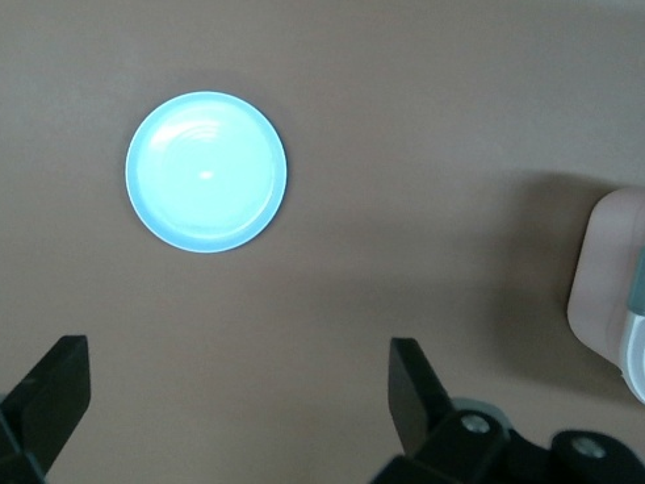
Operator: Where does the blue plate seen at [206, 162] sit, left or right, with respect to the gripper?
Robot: Looks like left.
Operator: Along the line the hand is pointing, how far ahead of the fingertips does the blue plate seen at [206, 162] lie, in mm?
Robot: Around 440 mm forward.
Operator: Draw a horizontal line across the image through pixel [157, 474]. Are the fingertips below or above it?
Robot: In the image, the fingertips are above pixel [157, 474].
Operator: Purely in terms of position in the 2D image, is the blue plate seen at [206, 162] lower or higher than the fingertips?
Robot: In the 2D image, the blue plate seen at [206, 162] appears higher than the fingertips.
